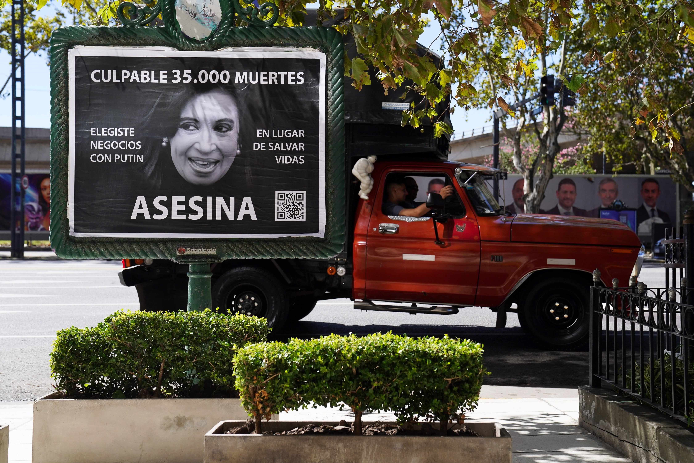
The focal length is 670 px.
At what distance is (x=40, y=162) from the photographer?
1745 inches

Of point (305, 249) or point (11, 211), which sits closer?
point (305, 249)

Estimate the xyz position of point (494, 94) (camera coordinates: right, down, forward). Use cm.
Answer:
(140, -129, 629)

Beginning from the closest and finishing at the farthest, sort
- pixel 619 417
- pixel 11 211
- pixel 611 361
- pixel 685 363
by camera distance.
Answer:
pixel 685 363 < pixel 619 417 < pixel 611 361 < pixel 11 211

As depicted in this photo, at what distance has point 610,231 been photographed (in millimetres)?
8547

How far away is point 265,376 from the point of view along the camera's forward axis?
3369mm

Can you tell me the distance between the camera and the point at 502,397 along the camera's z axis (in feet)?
21.7

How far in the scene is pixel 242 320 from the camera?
421cm

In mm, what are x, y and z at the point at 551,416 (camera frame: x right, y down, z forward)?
(1750, 1585, 5707)

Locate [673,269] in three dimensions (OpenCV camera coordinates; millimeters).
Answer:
(2706, 314, 5512)

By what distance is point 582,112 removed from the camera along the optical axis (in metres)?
28.0

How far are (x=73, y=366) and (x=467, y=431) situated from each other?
2.35 meters

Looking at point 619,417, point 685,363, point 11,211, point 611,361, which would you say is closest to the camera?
point 685,363

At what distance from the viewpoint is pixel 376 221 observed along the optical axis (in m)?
8.54

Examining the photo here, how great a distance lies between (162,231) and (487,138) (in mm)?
45852

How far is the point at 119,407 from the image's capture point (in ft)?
12.9

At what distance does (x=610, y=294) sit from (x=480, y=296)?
3.40 meters

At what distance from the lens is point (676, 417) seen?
13.4 ft

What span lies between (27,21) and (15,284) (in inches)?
694

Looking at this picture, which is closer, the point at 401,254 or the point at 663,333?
the point at 663,333

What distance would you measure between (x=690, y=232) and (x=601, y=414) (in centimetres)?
156

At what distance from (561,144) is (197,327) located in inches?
1898

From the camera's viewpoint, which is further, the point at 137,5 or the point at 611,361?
the point at 611,361
